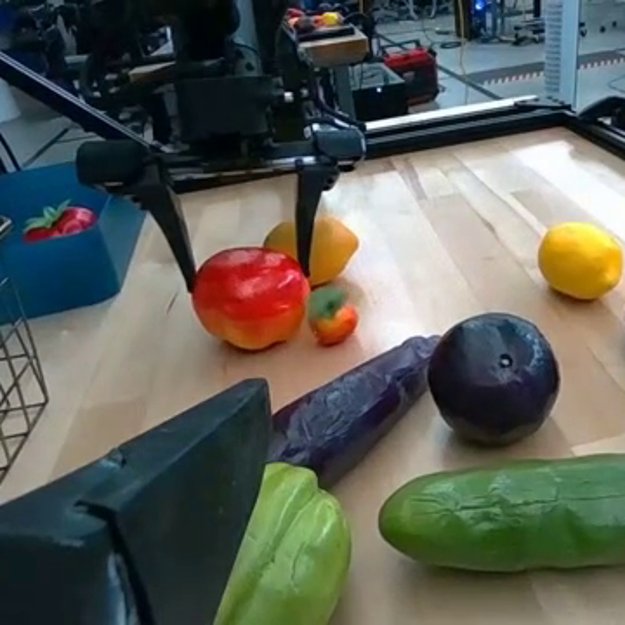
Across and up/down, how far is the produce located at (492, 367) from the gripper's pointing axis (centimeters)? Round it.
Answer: To line the gripper up with the produce located at (492, 367) in its own frame, it should move 4 cm to the right and 7 cm down.
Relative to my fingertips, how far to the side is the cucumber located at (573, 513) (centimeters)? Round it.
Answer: Probably 6 cm to the right.
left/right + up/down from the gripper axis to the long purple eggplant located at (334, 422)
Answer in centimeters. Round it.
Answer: Move the gripper 4 cm to the left and 10 cm down.
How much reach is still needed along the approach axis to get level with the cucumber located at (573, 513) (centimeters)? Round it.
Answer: 8 cm along the approach axis.
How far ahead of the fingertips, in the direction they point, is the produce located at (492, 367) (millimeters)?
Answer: 157 mm or so.
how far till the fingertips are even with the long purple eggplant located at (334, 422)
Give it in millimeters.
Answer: That'd be 154 mm.
